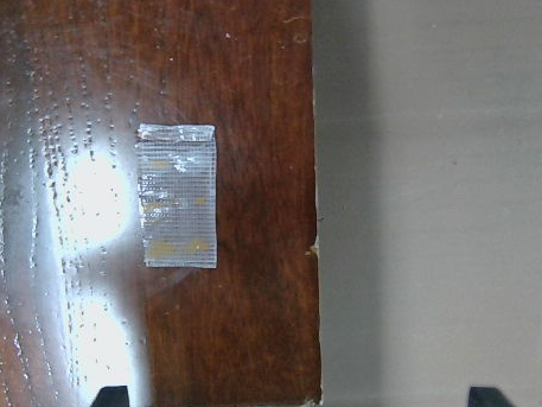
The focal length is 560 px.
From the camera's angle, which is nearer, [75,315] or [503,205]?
[75,315]

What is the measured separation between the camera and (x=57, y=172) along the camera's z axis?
226 millimetres

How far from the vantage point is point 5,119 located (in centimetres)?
22.0

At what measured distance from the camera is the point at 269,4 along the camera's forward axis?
0.217 metres

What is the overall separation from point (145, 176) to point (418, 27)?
0.900 ft

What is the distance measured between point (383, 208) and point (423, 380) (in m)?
0.160

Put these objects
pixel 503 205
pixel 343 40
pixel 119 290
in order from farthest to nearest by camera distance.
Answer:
pixel 503 205 → pixel 343 40 → pixel 119 290

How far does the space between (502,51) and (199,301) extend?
12.41 inches

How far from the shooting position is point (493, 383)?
0.489m

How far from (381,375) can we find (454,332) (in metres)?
0.072

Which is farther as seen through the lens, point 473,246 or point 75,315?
point 473,246

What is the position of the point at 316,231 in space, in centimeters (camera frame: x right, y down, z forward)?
(1.9, 1.2, 23.6)

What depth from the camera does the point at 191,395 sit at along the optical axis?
248 mm

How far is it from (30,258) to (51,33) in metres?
0.093

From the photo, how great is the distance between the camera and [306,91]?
0.224 m

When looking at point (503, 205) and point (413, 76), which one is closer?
point (413, 76)

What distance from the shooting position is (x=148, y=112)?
22.3cm

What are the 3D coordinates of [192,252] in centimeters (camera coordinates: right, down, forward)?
(-3.3, 2.1, 23.4)

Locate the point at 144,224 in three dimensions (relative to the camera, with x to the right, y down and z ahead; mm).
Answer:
(-53, 9, 231)

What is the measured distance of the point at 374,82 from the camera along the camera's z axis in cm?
42.5

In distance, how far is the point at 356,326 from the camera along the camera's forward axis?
0.468 metres

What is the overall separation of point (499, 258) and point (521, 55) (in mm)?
160

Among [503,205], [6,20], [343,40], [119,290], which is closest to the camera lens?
[6,20]
